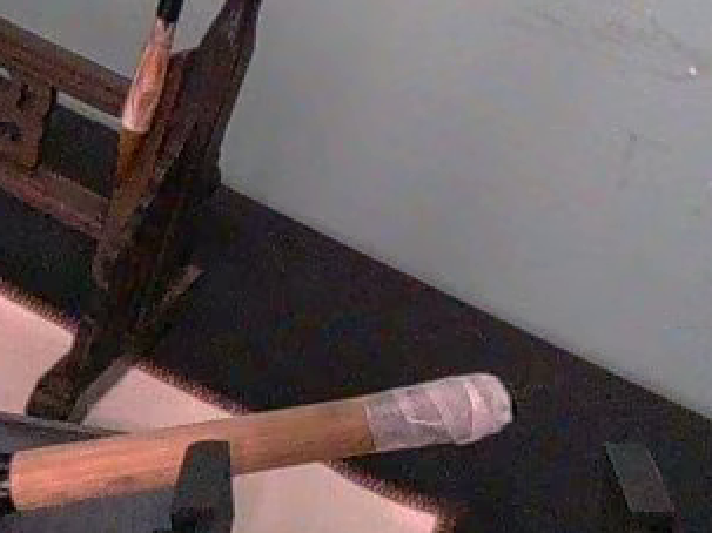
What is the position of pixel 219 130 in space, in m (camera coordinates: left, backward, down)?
(0.044, -0.300, -0.045)

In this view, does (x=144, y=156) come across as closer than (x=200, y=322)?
Yes

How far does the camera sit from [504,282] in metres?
0.474

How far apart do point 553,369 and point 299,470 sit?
0.540ft

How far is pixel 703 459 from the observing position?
434 millimetres

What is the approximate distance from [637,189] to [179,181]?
0.232 meters

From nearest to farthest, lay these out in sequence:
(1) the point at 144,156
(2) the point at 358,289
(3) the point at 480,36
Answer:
(1) the point at 144,156 → (3) the point at 480,36 → (2) the point at 358,289

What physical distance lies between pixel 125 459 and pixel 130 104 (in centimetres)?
11.6

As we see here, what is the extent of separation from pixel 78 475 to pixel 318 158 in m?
0.277

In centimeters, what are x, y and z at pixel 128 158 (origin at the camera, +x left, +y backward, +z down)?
(7.3, -29.7, -3.5)

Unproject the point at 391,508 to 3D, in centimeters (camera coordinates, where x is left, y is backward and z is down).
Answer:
(-1.3, -33.8, 8.5)

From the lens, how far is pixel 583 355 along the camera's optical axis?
1.570 ft

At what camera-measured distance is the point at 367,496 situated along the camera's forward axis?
34.0 cm

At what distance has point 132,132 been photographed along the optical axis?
0.291m

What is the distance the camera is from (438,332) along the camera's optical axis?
1.460 feet

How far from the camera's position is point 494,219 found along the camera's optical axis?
46.0 cm

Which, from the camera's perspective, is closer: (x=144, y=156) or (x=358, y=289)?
(x=144, y=156)

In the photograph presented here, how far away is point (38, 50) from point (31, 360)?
0.111 metres

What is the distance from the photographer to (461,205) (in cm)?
46.2

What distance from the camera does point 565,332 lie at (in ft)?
1.563

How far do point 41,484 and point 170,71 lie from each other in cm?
13.1

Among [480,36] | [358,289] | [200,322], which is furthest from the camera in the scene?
[358,289]

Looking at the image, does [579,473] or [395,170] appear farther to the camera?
[395,170]
